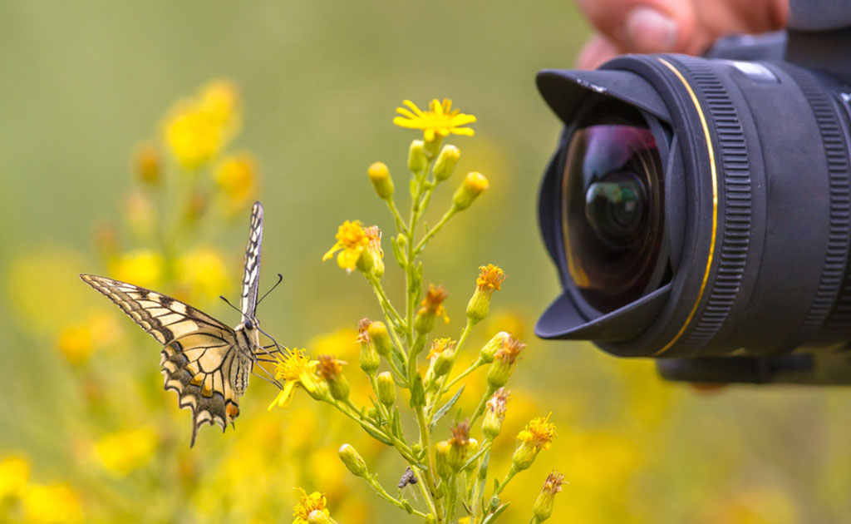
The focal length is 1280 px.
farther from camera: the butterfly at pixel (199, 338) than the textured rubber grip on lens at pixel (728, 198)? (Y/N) Y
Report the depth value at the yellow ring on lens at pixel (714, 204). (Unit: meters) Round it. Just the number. 0.29
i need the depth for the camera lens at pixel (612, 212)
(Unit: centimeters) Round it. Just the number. 32
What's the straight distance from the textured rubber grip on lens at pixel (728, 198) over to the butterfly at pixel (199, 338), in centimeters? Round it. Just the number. 18
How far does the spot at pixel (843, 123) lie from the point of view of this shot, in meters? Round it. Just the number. 0.32
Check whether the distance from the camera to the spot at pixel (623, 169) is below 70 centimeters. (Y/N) Y
